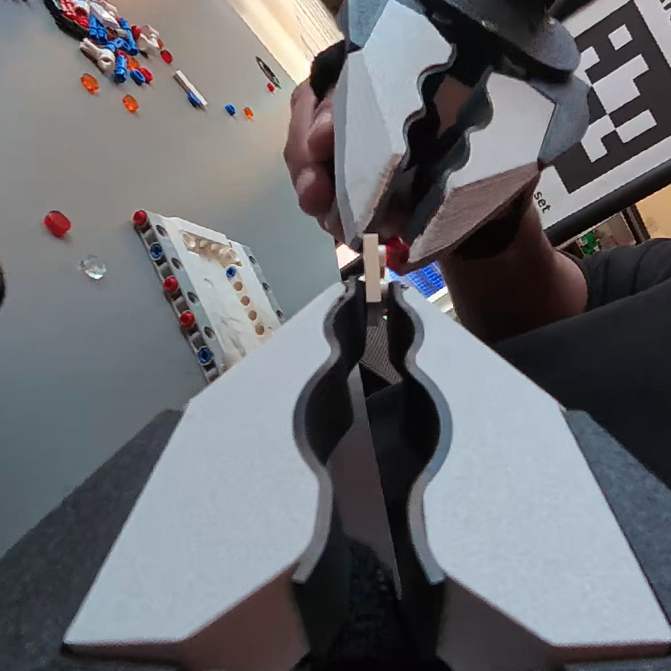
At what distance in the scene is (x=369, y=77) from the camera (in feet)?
0.56

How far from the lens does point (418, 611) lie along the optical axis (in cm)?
7.6

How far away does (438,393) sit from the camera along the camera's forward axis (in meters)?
0.10

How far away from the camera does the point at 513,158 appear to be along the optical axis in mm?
178

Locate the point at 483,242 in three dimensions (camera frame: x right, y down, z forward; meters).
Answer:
(0.092, -0.054, 0.362)

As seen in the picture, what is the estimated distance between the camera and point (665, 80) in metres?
0.65

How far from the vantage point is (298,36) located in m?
4.61

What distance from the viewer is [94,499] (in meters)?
0.08

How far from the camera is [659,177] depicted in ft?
2.15

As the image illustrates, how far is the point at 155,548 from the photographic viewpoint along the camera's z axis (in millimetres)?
75
